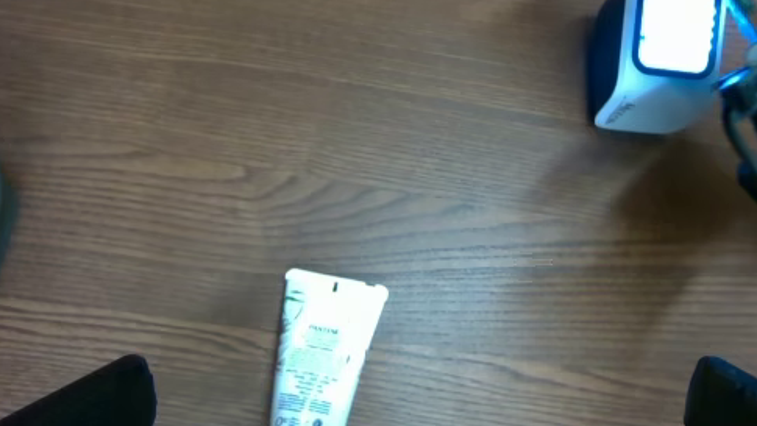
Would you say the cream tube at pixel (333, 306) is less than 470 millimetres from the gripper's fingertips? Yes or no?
Yes.
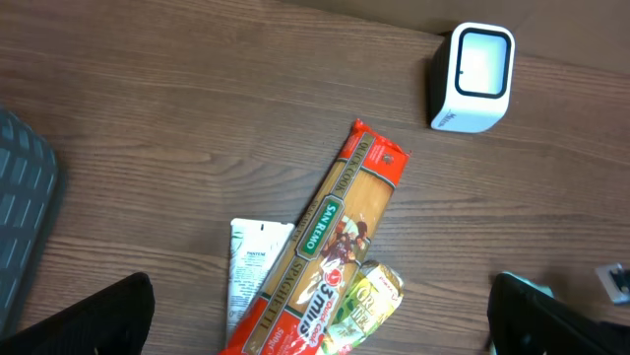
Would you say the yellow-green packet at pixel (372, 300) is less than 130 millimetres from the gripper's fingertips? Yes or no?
No.
